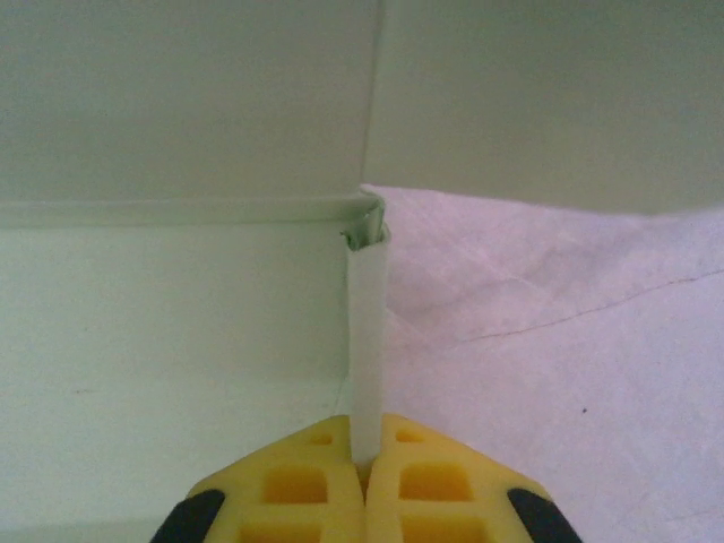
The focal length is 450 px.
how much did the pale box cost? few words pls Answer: Can't tell from a photo.
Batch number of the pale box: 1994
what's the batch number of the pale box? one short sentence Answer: The pale box's batch number is 1994.
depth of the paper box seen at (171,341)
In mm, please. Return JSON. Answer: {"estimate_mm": 106}
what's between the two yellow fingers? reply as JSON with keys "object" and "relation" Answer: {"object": "side wall of the pale box", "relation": "between the yellow fingers"}
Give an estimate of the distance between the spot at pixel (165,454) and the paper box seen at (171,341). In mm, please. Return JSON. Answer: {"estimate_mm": 30}
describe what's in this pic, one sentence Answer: Yellow gripper fingers are pinching the side wall of an open pale box that sits on a light pinkish surface with a thin crack-like line.
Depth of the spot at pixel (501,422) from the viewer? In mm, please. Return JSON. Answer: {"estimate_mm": 118}
